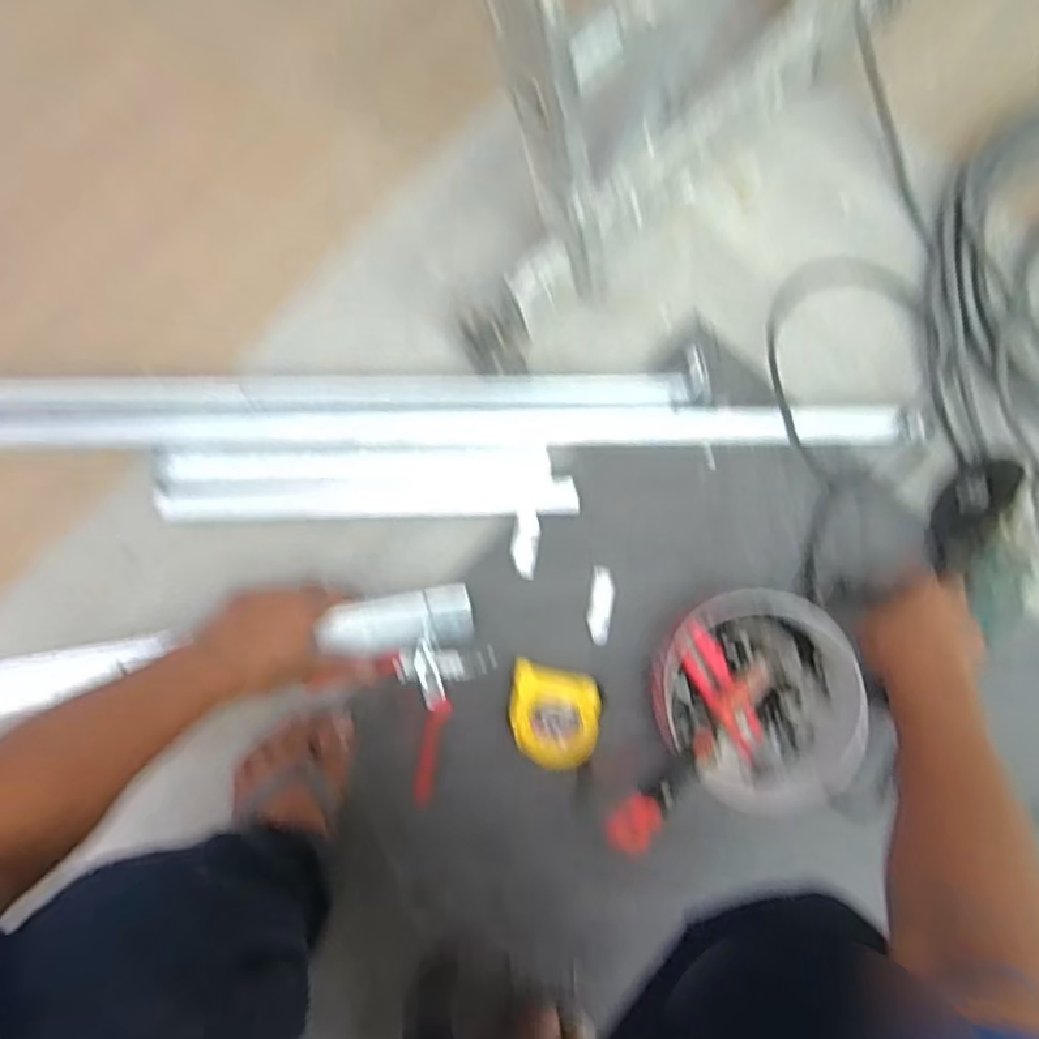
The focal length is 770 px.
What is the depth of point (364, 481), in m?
0.720
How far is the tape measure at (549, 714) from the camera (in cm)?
72.5
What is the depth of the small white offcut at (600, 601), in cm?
75.3
